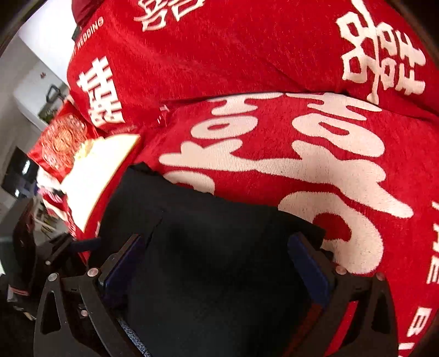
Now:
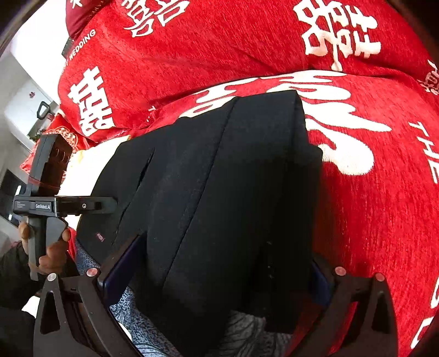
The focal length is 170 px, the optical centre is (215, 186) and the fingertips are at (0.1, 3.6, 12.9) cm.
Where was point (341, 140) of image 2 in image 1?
[359, 225]
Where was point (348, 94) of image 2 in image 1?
[381, 148]
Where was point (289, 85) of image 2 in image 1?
[319, 118]
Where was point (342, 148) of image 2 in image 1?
[357, 239]
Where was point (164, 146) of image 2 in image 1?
[173, 212]
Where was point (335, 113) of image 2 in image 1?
[364, 181]
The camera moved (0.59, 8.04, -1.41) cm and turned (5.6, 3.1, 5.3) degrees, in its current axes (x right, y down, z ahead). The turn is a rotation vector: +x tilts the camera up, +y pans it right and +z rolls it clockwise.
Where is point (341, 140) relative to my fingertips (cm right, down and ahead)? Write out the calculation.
In image 1: (359, 225)
Lens distortion: too large to triangulate
Depth ~ 12.6 cm
Right of the camera ~ 12.1 cm
Down from the camera ~ -4.5 cm
From the fingertips = (right, down, depth) - fingertips = (12.1, -4.5, 12.6) - (0.1, 3.6, 12.9) = (12.0, -8.1, -0.3) cm
If I closed now, would that point be between the fingertips? no
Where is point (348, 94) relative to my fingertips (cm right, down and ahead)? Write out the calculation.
In image 1: (381, 148)
Lens distortion: too large to triangulate
Depth ~ 16.3 cm
Right of the camera ~ 19.4 cm
Down from the camera ~ -13.6 cm
From the fingertips = (right, down, depth) - fingertips = (19.4, -13.6, 16.3) - (0.1, 3.6, 12.9) = (19.3, -17.2, 3.4) cm
If I closed now, would that point be between the fingertips? no
